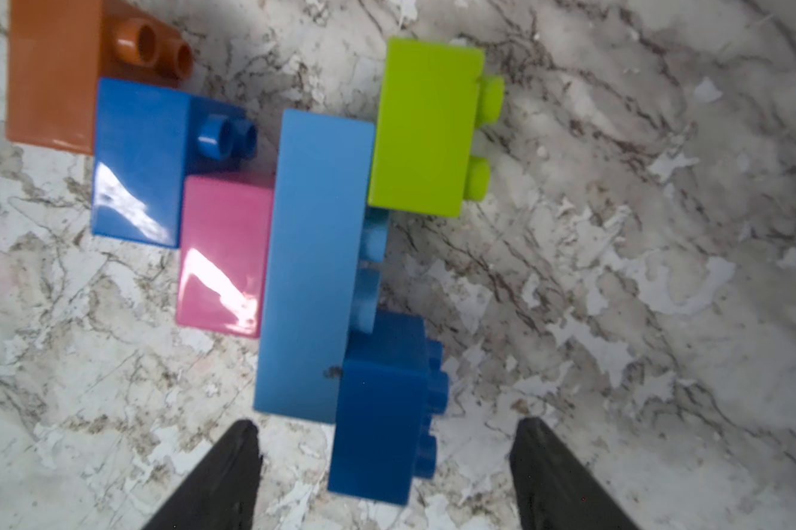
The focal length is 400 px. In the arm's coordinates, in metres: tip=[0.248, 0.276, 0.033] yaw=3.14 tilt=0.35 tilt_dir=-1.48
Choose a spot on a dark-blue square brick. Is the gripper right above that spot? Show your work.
Dark-blue square brick: at (383, 406)
Going straight down, the gripper lands at: (378, 447)
Error right in the picture ≈ 0.001 m
Error up in the picture ≈ 0.011 m
Picture right, in the arm's axes = (cos(yaw), sin(yaw)) = (cos(3.14), sin(3.14)) = (-1.000, 0.002)
Picture up, in the arm's axes = (-sin(yaw), cos(yaw)) = (-0.002, -1.000)
Move = error right × picture right + error up × picture up = 0.001 × (-1.000, 0.002) + 0.011 × (-0.002, -1.000) = (-0.001, -0.011) m
New position = tip + move = (0.248, 0.276) + (-0.001, -0.011) = (0.247, 0.265) m
Length of the move = √((-0.001)² + (-0.011)²) = 0.011 m
Lined up (within 0.02 m)? 0.011 < 0.02, so yes
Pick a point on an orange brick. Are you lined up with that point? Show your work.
Orange brick: at (60, 65)
Going straight down, the gripper lands at: (378, 447)
Error right in the picture ≈ -0.067 m
Error up in the picture ≈ 0.081 m
Picture right, in the arm's axes = (cos(yaw), sin(yaw)) = (cos(3.14), sin(3.14)) = (-1.000, 0.002)
Picture up, in the arm's axes = (-sin(yaw), cos(yaw)) = (-0.002, -1.000)
Move = error right × picture right + error up × picture up = -0.067 × (-1.000, 0.002) + 0.081 × (-0.002, -1.000) = (0.067, -0.081) m
New position = tip + move = (0.248, 0.276) + (0.067, -0.081) = (0.315, 0.195) m
Length of the move = √(0.067² + (-0.081)²) = 0.105 m
Lined up (within 0.02 m)? 0.105 ≥ 0.02, so no
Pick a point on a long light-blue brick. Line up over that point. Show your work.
Long light-blue brick: at (314, 259)
Going straight down, the gripper lands at: (378, 447)
Error right in the picture ≈ -0.014 m
Error up in the picture ≈ 0.043 m
Picture right, in the arm's axes = (cos(yaw), sin(yaw)) = (cos(3.14), sin(3.14)) = (-1.000, 0.002)
Picture up, in the arm's axes = (-sin(yaw), cos(yaw)) = (-0.002, -1.000)
Move = error right × picture right + error up × picture up = -0.014 × (-1.000, 0.002) + 0.043 × (-0.002, -1.000) = (0.014, -0.043) m
New position = tip + move = (0.248, 0.276) + (0.014, -0.043) = (0.262, 0.233) m
Length of the move = √(0.014² + (-0.043)²) = 0.045 m
Lined up already (within 0.02 m)? 0.045 ≥ 0.02, so no
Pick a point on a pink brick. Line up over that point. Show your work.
Pink brick: at (224, 253)
Going straight down, the gripper lands at: (378, 447)
Error right in the picture ≈ -0.034 m
Error up in the picture ≈ 0.044 m
Picture right, in the arm's axes = (cos(yaw), sin(yaw)) = (cos(3.14), sin(3.14)) = (-1.000, 0.002)
Picture up, in the arm's axes = (-sin(yaw), cos(yaw)) = (-0.002, -1.000)
Move = error right × picture right + error up × picture up = -0.034 × (-1.000, 0.002) + 0.044 × (-0.002, -1.000) = (0.034, -0.044) m
New position = tip + move = (0.248, 0.276) + (0.034, -0.044) = (0.282, 0.232) m
Length of the move = √(0.034² + (-0.044)²) = 0.056 m
Lined up already (within 0.02 m)? 0.056 ≥ 0.02, so no
